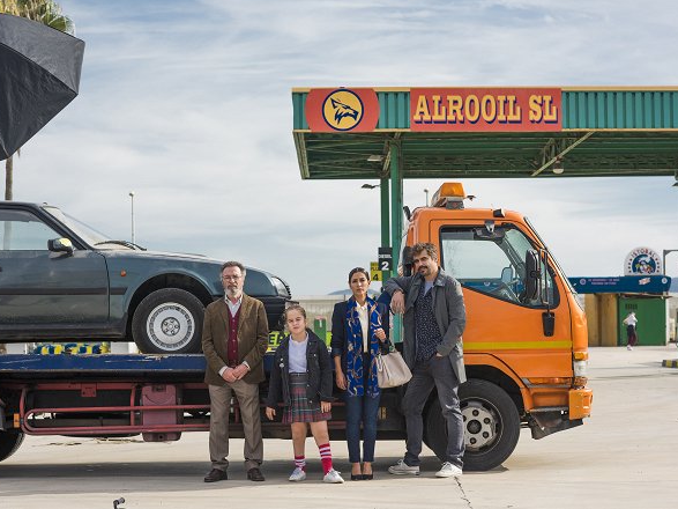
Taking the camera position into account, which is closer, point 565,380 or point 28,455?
point 565,380

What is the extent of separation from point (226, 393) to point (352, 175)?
853 inches

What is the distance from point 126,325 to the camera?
10108mm

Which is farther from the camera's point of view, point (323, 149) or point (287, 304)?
point (323, 149)

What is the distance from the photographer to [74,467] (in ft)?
36.9

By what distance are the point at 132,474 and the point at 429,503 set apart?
11.1 ft

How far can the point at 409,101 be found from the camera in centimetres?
2301

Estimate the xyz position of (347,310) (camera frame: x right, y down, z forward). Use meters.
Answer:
(0.07, 0.49, 9.60)

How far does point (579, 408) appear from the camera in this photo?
10.1 meters

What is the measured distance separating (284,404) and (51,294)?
2360 mm

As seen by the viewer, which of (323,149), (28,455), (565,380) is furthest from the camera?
(323,149)

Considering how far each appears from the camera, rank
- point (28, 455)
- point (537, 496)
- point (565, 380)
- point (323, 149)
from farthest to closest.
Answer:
point (323, 149) → point (28, 455) → point (565, 380) → point (537, 496)

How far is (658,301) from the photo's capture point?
46.0 metres

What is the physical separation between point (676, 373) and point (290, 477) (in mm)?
18557

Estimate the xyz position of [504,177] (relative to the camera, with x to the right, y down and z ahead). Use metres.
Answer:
(4.59, -2.14, 30.75)

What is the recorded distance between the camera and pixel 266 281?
1051 centimetres

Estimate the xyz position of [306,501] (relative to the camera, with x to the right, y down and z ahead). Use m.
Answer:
(-0.25, 1.90, 8.52)

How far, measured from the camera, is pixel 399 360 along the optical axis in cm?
958

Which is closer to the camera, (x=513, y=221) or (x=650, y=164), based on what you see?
(x=513, y=221)

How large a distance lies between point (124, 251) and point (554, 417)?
14.1ft

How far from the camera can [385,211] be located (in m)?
29.9

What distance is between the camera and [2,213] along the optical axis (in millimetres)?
10320

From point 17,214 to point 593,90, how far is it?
15.6 meters
